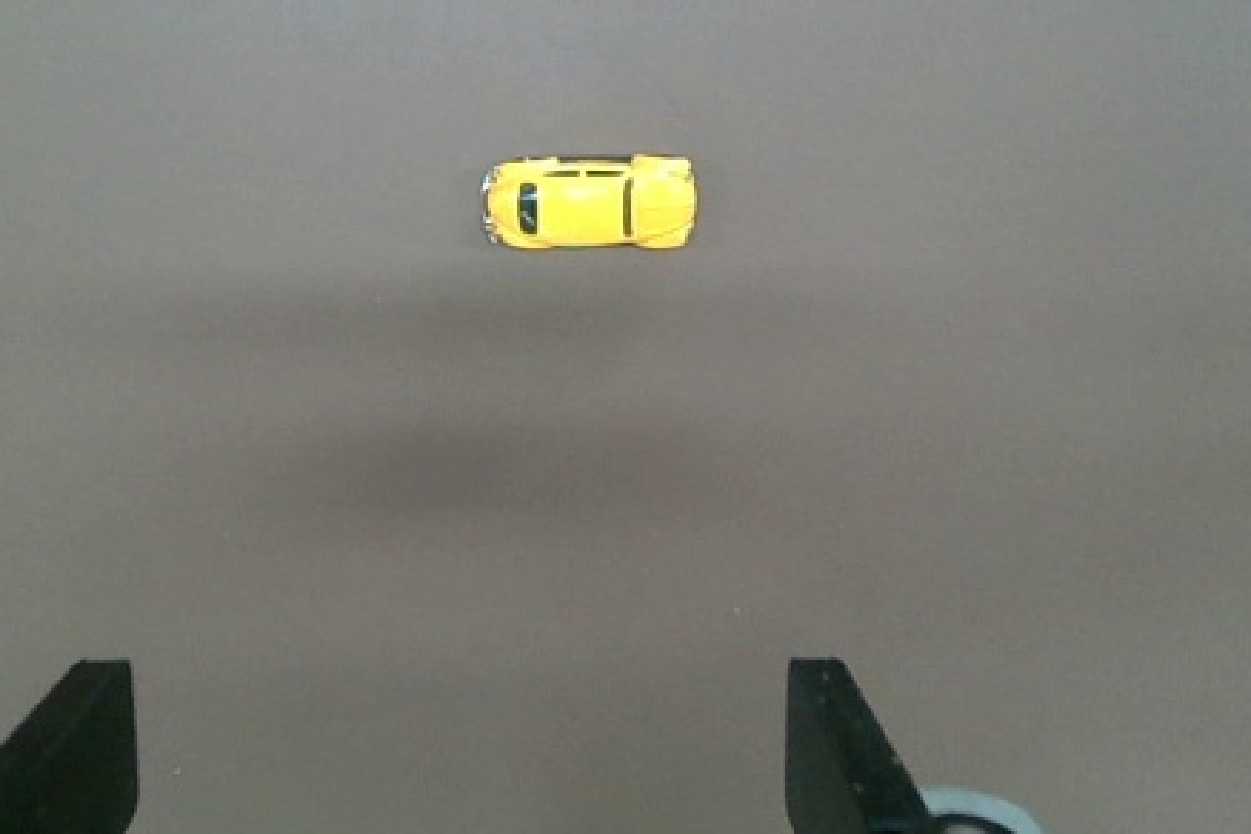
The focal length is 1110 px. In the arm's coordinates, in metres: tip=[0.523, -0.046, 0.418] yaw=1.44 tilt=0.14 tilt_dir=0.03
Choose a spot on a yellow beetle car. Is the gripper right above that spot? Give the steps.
Yellow beetle car: pixel (555, 201)
Spot straight below the gripper: (495, 202)
Offset right in the image ≈ 0.030 m
Offset up in the image ≈ 0.002 m
Image right, in the arm's axes = (cos(yaw), sin(yaw)) = (cos(1.44), sin(1.44)) = (0.130, 0.991)
Image up, in the arm's axes = (-sin(yaw), cos(yaw)) = (-0.991, 0.130)
Move = offset right * image right + offset up * image up = 0.030 * (0.130, 0.991) + 0.002 * (-0.991, 0.130) = (0.002, 0.030) m
Target = tip + move = (0.523, -0.046) + (0.002, 0.030) = (0.525, -0.016) m
Distance to move = sqrt(0.002^2 + 0.030^2) = 0.030 m
Lined up (within 0.02 m)? 0.030 >= 0.02, so no
